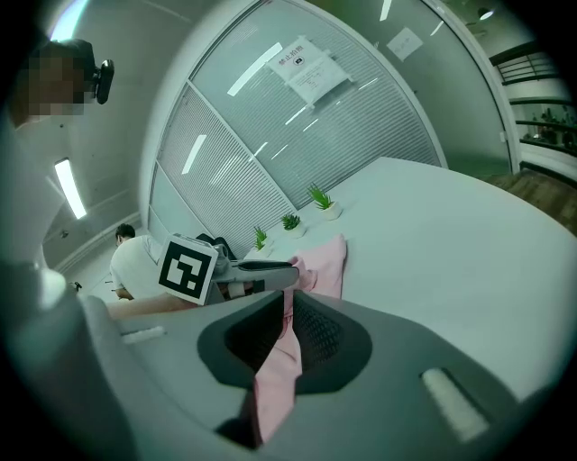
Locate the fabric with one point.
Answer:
(279, 359)

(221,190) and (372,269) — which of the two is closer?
(372,269)

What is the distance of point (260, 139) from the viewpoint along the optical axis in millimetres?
886

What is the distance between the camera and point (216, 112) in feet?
2.756

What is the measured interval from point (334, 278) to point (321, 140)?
34.04 inches

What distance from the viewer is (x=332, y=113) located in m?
0.680

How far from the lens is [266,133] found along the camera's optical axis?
0.855 m

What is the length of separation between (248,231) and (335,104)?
4.151 ft

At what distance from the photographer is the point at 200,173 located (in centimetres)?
118.1

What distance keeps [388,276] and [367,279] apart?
0.031 m

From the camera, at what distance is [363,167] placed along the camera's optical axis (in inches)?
30.49

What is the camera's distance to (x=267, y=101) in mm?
736

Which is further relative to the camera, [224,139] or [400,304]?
[224,139]

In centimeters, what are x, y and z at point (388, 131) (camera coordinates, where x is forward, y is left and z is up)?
(62.2, -61.0, 57.4)

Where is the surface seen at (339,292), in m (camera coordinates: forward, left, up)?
(0.185, -0.076, -0.100)

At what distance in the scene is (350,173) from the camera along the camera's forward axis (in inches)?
32.38

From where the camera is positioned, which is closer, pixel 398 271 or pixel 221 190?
pixel 398 271

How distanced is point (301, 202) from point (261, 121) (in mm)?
665
